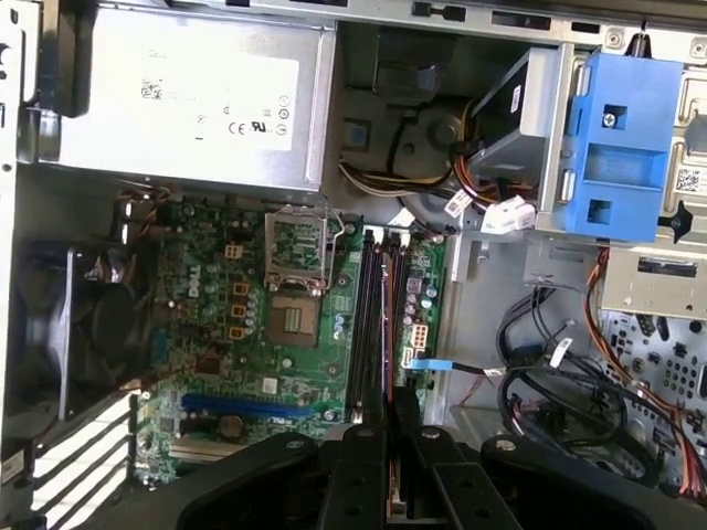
### Which is at less depth: point (222, 382) or the fan at (77, 331)?
fan at (77, 331)

### How far is point (485, 400) from me, looking through this camera? Report lengths in mm. A rough figure will do.
383

### What depth would a depth sensor at the camera report for point (261, 40)? Report lengths in mm. A rough figure will do.
205

### Judge whether point (582, 99) lies more than 400 millimetres away from the camera.
No

### Report the depth value at point (565, 243). Report lengths in mm. A rough figure will do.
311

### How far apart, point to point, are point (565, 243) and the fan at (77, 331)? Report lengths in mm. A rough figure will do.
313

### How far is point (188, 23) from me, looking through this camera? Report lengths in mm. A rough figure will do.
204

